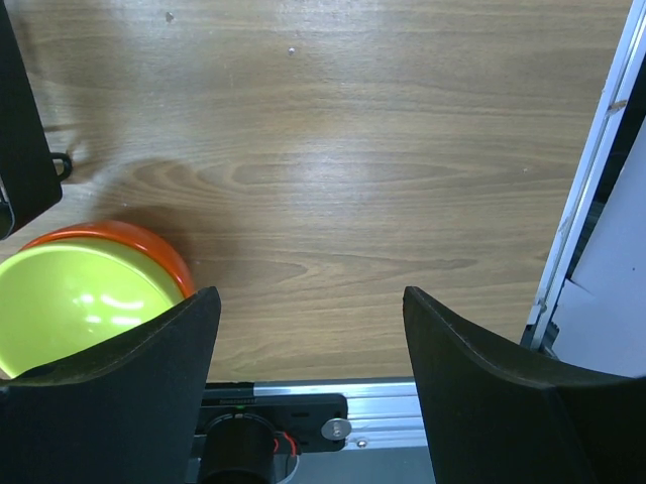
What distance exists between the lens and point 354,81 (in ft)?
0.812

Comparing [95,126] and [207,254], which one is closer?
[95,126]

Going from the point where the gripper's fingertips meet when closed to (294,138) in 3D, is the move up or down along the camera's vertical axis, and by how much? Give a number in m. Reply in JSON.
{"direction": "up", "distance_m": 0.089}

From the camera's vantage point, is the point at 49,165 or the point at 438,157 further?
the point at 438,157

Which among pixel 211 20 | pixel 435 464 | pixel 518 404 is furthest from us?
pixel 211 20

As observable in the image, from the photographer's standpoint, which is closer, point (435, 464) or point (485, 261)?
point (435, 464)

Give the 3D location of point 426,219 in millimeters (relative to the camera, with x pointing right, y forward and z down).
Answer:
(75, 295, -18)

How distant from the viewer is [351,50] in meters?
0.240

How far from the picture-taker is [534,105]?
263 mm

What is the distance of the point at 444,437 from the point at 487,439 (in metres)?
0.030

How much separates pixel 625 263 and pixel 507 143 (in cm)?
16.1

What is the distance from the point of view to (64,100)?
23.9cm

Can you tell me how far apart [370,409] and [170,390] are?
317 mm

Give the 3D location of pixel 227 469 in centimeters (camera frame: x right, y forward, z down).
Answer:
(-7.7, 30.8, 17.7)

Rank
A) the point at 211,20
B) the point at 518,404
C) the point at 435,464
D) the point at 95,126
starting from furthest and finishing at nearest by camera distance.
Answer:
the point at 95,126, the point at 211,20, the point at 435,464, the point at 518,404

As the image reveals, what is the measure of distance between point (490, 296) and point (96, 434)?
1.043 feet

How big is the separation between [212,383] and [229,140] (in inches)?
8.65

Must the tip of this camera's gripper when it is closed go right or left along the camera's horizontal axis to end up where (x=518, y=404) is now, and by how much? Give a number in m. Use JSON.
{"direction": "right", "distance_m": 0.036}

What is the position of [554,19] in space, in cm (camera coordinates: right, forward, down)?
(14.1, 24.1, -13.8)

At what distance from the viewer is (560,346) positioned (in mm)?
395

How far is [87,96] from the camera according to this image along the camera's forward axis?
239 mm

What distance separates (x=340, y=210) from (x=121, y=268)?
0.150 metres

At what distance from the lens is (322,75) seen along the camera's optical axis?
24.4 centimetres

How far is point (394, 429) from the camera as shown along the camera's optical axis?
0.396 m

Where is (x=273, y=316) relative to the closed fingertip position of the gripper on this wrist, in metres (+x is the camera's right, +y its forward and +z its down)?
(-0.037, 0.174, 0.039)

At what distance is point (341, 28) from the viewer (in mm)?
234

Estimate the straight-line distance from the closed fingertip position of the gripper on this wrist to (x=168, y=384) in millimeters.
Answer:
61
